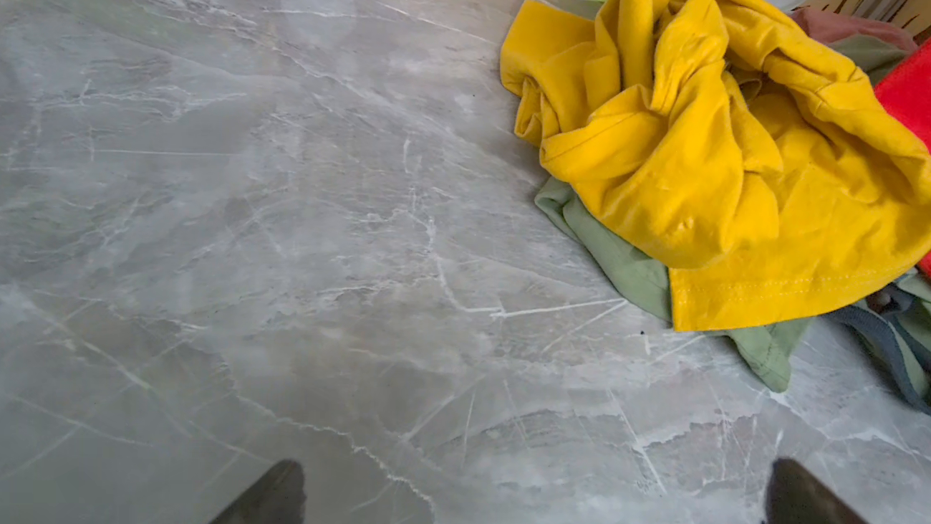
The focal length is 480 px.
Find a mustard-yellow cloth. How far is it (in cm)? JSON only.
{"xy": [706, 142], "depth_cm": 22.5}
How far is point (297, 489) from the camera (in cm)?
9.5
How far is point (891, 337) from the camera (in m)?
0.294
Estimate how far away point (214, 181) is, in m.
0.261
